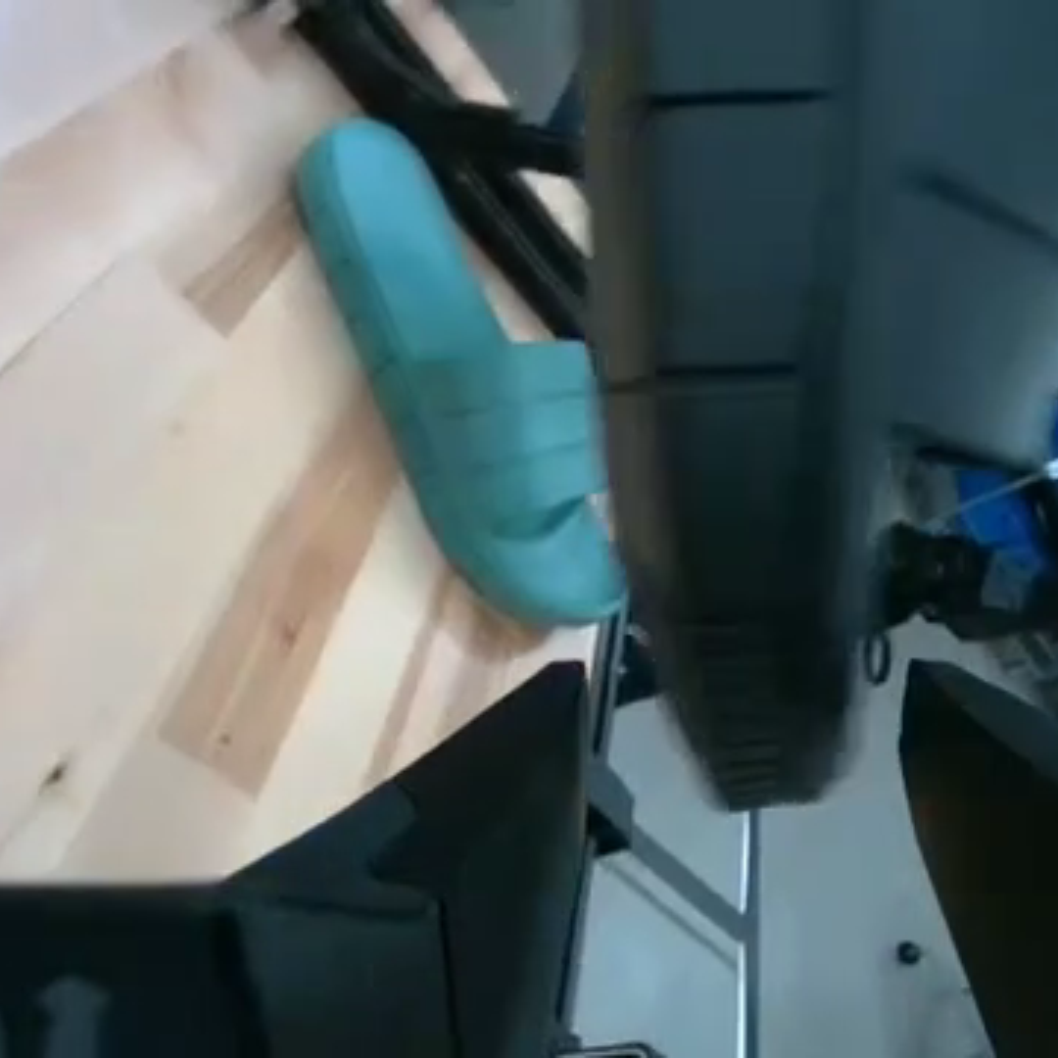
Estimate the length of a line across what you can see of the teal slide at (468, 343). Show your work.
Real size ≈ 26.3 cm
Opposite edges: (378, 125), (583, 622)
Size in the image = sqrt((583 - 378)^2 + (622 - 125)^2) = 538 px
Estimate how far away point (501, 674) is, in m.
0.43
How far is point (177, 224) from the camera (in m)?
0.37
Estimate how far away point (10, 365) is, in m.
0.29
